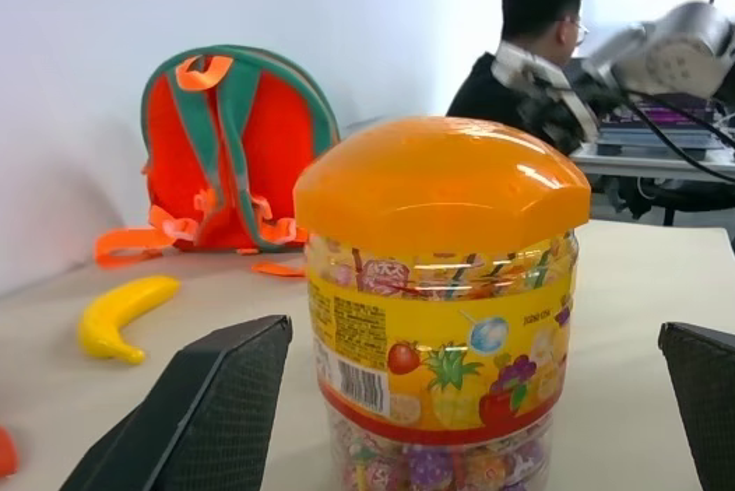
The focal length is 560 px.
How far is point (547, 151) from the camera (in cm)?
23.6
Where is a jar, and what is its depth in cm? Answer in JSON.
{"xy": [443, 316], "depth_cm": 21.8}
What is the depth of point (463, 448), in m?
0.239
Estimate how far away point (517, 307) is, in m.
0.222
